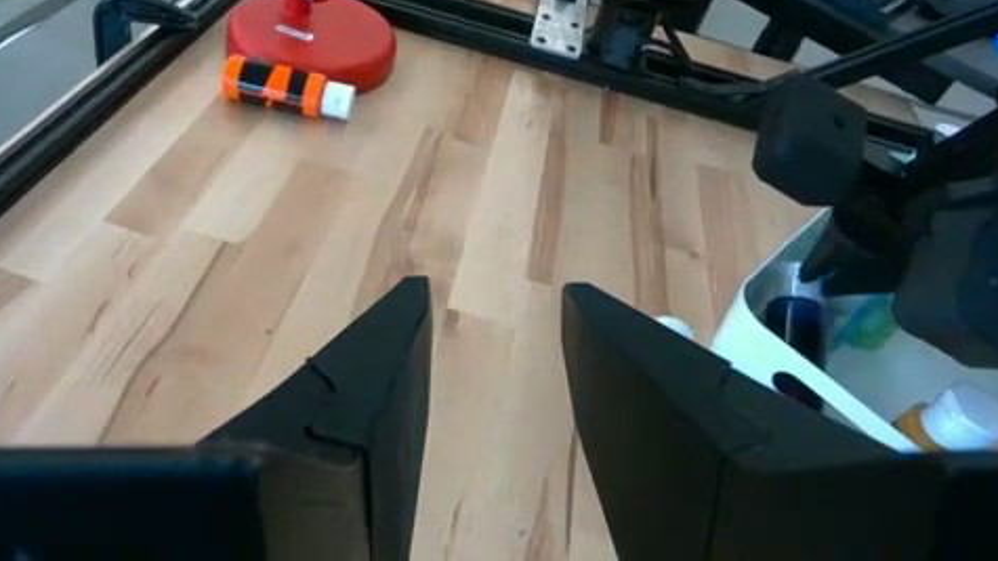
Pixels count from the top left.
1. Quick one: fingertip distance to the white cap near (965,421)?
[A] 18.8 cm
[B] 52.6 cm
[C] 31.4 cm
C
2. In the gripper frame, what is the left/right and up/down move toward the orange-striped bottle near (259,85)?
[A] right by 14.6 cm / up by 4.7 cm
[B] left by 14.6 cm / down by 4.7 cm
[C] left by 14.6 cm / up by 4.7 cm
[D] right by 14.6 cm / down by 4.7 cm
B
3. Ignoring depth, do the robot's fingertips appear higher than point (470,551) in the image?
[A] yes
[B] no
A
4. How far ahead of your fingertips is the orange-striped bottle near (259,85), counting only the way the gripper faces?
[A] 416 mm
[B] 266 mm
A
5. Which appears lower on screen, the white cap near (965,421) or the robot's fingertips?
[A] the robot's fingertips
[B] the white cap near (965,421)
B
